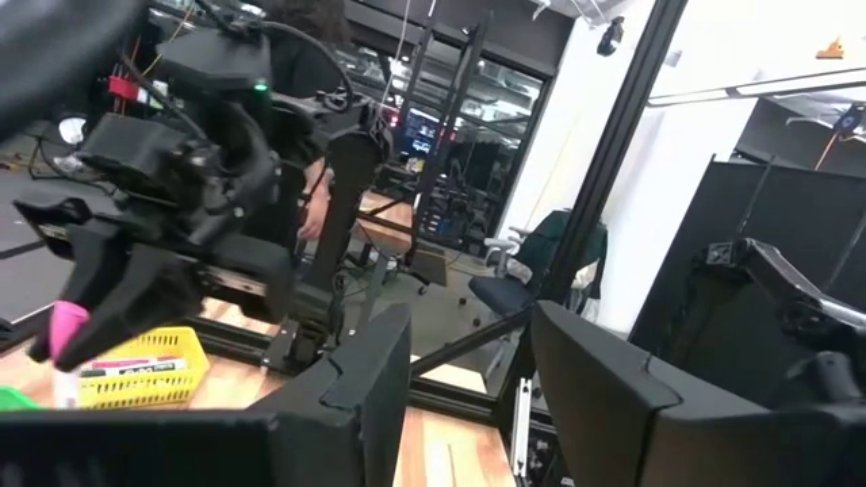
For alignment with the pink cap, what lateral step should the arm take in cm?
21.4 cm left
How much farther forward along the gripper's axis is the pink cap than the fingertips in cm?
11.7 cm
